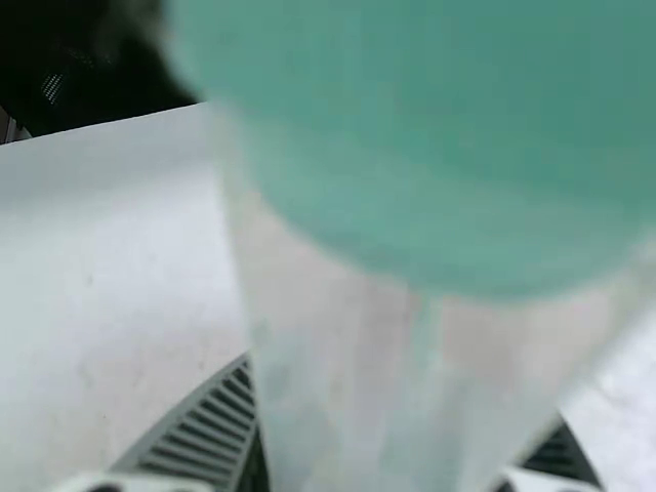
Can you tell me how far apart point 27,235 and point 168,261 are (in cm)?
10.5

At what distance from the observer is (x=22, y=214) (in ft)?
1.07

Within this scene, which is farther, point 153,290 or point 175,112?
point 175,112

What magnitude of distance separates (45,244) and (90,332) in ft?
0.29

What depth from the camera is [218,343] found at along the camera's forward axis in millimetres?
249

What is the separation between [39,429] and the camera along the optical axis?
0.22m

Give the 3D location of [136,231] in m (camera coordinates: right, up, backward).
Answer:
(-0.128, 0.011, -0.311)

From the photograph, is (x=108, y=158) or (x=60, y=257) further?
(x=108, y=158)

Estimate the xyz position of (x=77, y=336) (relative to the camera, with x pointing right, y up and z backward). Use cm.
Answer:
(-13.8, -4.9, -25.6)

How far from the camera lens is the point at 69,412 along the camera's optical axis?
226 millimetres

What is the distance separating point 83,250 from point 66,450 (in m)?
0.13

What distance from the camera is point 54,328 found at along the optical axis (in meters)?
0.26

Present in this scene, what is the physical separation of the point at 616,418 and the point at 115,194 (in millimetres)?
335

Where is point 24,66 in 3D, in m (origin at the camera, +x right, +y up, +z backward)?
(-0.303, 0.181, -0.461)

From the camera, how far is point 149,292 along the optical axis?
275mm

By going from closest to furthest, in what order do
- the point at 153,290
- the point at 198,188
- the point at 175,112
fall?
the point at 153,290 → the point at 198,188 → the point at 175,112

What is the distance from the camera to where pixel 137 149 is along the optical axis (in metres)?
0.38

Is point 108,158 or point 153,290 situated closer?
point 153,290

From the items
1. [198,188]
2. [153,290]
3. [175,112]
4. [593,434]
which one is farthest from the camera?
[175,112]

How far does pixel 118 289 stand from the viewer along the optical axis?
27.7cm

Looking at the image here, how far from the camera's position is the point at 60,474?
0.678 ft

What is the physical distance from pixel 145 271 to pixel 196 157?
117 mm

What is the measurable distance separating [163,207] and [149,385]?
0.449ft
